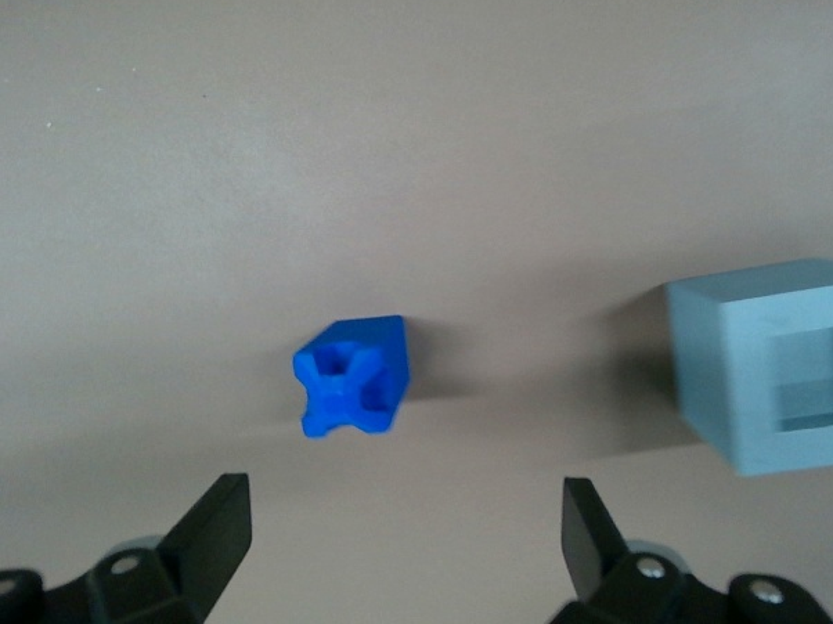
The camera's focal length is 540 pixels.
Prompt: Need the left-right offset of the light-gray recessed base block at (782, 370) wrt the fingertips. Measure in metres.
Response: Estimate: 0.178 metres to the right.

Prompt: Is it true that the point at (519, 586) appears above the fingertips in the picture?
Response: No.

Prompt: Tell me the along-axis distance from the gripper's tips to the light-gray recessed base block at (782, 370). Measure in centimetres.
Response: About 11.5 centimetres, forward only.

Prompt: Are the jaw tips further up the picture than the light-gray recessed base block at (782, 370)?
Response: No.

